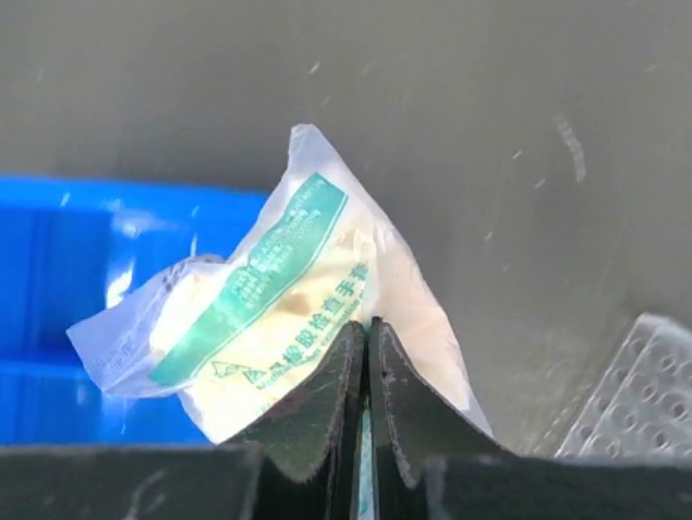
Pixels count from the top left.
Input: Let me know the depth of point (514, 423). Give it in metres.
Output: Around 0.334 m.
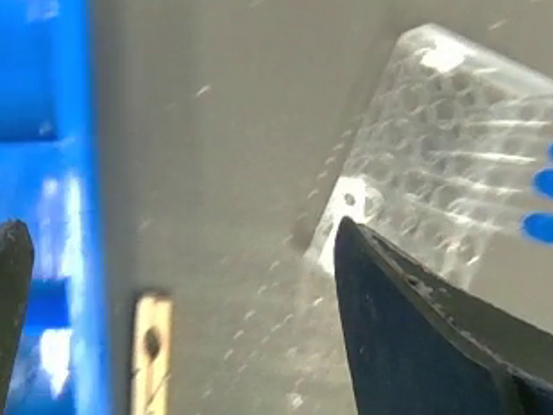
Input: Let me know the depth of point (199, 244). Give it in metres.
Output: Around 0.379 m.
